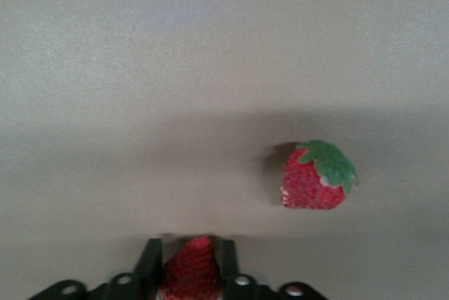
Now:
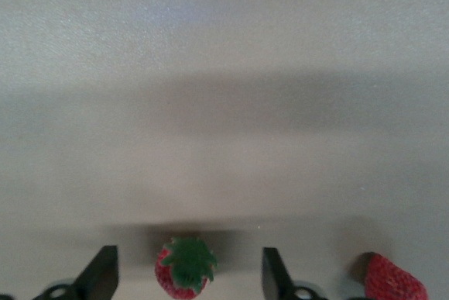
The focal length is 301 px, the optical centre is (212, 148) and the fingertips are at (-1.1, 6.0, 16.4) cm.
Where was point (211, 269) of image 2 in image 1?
[355, 171]
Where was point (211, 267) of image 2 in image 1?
[354, 169]
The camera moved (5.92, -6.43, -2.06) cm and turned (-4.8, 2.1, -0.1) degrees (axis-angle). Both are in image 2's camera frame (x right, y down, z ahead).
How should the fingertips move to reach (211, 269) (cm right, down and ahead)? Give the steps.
Same point in image 1: (355, 171)
Lens distortion: small
Without the rotation = (355, 171) rotated by (4.8, -2.1, 0.1) degrees = (341, 146)
Parallax in x = 341 - 211 = 130 px
Pixels from centre = 341 - 212 = 129 px
Depth = (focal length * move right - pixels from centre * move ahead) / parallax = (301 * 5.92 - 129 * (-2.06)) / 130 = (1781.92 - (-265.74)) / 130 = 2047.66 / 130 = 15.8 cm
Right of the camera = (x - centre x) * depth / focal length = (211 - 212) * 15.8 / 301 = -0.1 cm
Down from the camera = (y - centre y) * depth / focal length = (269 - 148) * 15.8 / 301 = 6.4 cm
Offset = (right, down, depth) - fingertips = (-0.1, 6.4, 15.8) - (-1.1, 6.0, 16.4) = (1.0, 0.4, -0.6) cm
Between the fingers? yes
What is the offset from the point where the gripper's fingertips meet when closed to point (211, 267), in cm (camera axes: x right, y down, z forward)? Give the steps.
Same point in image 1: (354, 169)
Lens distortion: small
Without the rotation = (354, 169) rotated by (4.8, -2.1, 0.1) degrees = (340, 144)
Parallax in x = 340 - 211 = 129 px
Pixels from centre = 340 - 212 = 128 px
Depth = (focal length * move right - pixels from centre * move ahead) / parallax = (301 * 5.92 - 128 * (-2.06)) / 129 = (1781.92 - (-263.68)) / 129 = 2045.6 / 129 = 15.9 cm
Right of the camera = (x - centre x) * depth / focal length = (211 - 212) * 15.9 / 301 = -0.1 cm
Down from the camera = (y - centre y) * depth / focal length = (267 - 148) * 15.9 / 301 = 6.3 cm
Offset = (right, down, depth) - fingertips = (-0.1, 6.3, 15.9) - (-1.1, 6.0, 16.4) = (1.0, 0.3, -0.5) cm
Between the fingers? yes
